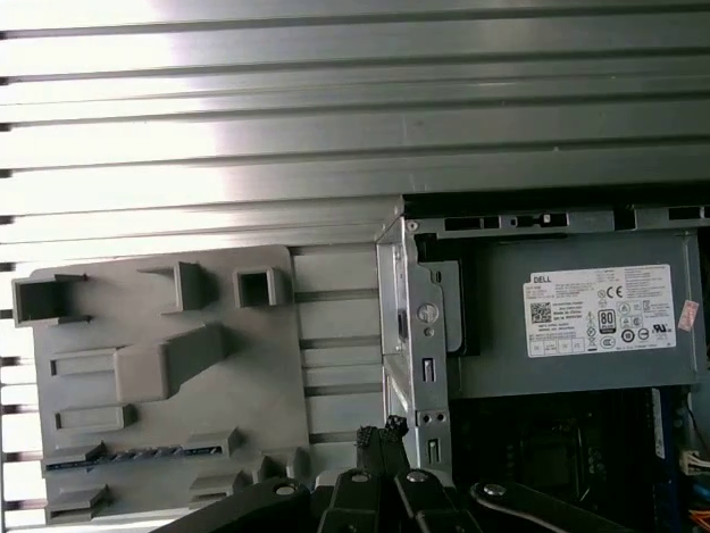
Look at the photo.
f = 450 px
- which of the power supply @ <579, 322> and the spot at <696, 156> does the camera see from farther away
= spot at <696, 156>
- which of the spot at <459, 50> and the spot at <526, 373> does the camera see from farther away
= spot at <459, 50>
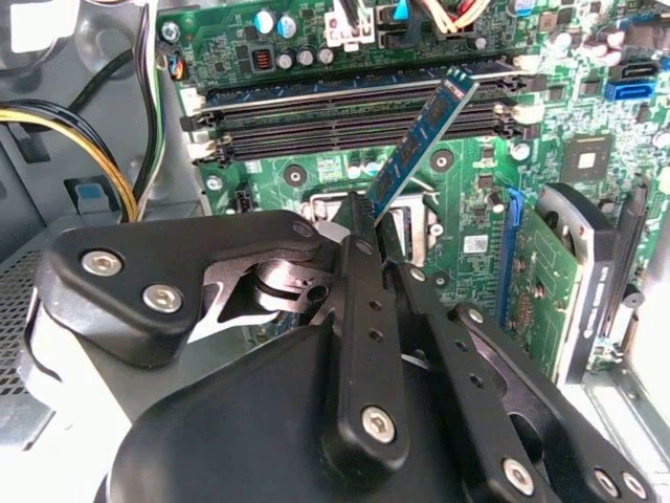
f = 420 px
- which of the spot at <555, 117> and the ram @ <419, 141> does the camera see from farther away
= spot at <555, 117>
- which of the spot at <166, 192> and the spot at <72, 458> does the camera see from farther away
= spot at <166, 192>
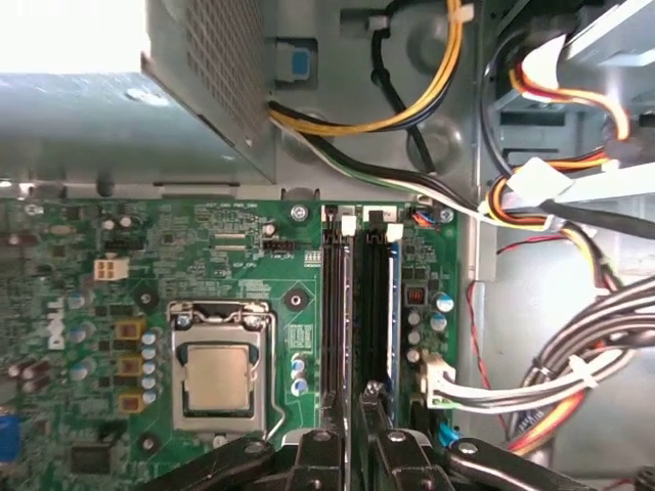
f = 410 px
- which of the processor socket @ <220, 373> and the spot at <541, 406> does the camera see from farther away
= processor socket @ <220, 373>
- which of the spot at <539, 74> and the spot at <310, 408> does the camera see from farther away
= spot at <310, 408>
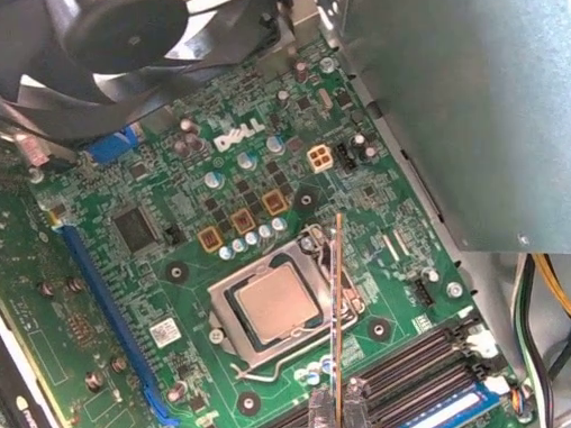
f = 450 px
- which of the processor socket @ <278, 301> and the black fan @ <120, 16> does the camera see from farther away
= processor socket
- which of the spot at <487, 255> and the blue stick @ <453, 413> does the camera see from farther away
= spot at <487, 255>
